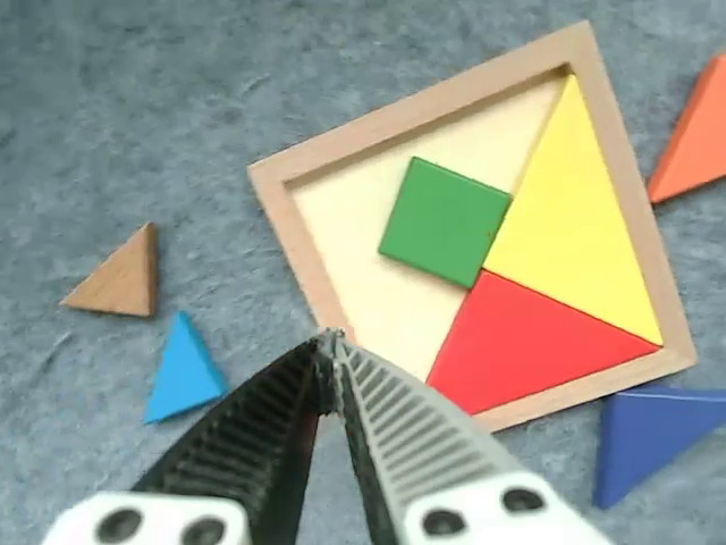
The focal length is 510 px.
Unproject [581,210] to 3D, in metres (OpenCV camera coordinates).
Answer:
(0.073, -0.021, 0.170)

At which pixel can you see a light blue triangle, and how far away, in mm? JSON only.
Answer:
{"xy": [182, 368], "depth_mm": 190}

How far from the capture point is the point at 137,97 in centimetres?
18.1

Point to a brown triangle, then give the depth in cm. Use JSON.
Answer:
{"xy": [119, 277], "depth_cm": 18.5}

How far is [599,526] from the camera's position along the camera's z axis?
0.202 metres

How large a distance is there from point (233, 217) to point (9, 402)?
0.121m

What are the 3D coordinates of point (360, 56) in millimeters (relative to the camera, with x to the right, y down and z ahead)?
(-1, -73, 173)

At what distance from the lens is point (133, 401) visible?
0.203 m

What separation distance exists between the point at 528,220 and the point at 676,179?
0.049 meters

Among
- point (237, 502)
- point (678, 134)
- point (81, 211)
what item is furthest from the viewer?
point (81, 211)

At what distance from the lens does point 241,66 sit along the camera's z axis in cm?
17.6

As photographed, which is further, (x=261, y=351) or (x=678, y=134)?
(x=261, y=351)

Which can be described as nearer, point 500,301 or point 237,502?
point 237,502

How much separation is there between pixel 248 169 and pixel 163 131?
0.036 metres

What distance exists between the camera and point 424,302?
0.187 metres

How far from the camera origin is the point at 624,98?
0.172 meters

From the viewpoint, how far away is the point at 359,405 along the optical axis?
0.336ft

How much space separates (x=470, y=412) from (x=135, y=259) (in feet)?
0.434

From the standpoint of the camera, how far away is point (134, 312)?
0.186 meters
